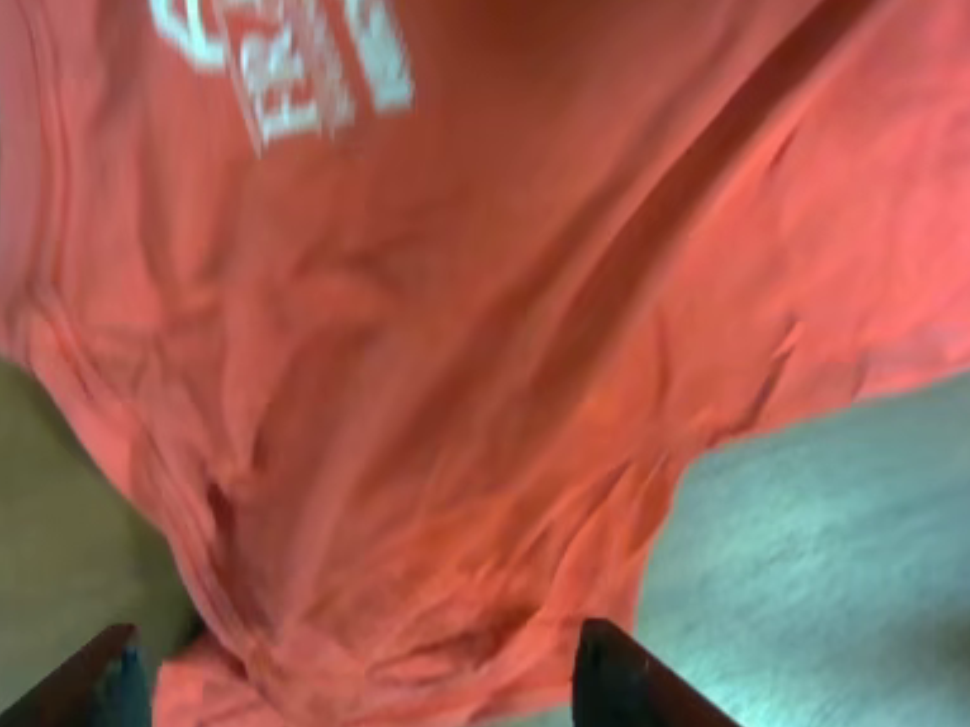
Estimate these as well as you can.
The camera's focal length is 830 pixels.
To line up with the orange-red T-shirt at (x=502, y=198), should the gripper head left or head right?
Right.
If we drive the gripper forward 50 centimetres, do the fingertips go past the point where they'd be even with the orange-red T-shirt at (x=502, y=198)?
Yes.
